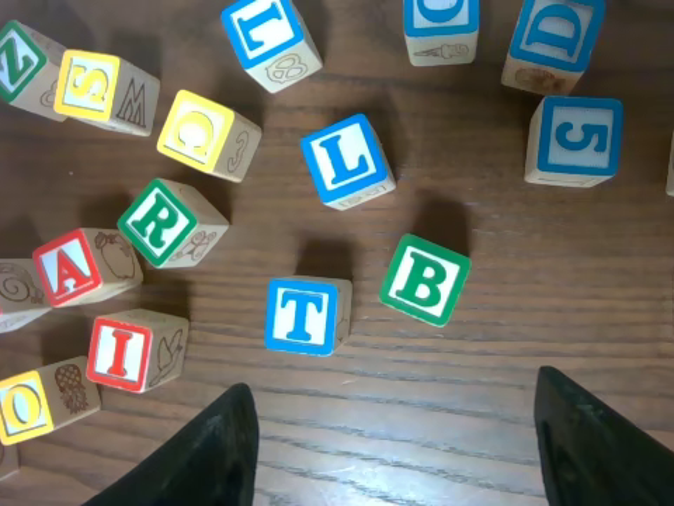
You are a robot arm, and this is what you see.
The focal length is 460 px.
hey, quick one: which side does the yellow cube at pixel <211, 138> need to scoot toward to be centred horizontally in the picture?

right

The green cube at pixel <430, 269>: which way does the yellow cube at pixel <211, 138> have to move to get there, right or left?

right

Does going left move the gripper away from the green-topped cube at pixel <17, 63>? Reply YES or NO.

NO

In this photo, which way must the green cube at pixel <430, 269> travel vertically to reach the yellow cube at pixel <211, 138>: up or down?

up

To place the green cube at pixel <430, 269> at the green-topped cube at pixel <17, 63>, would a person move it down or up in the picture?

up

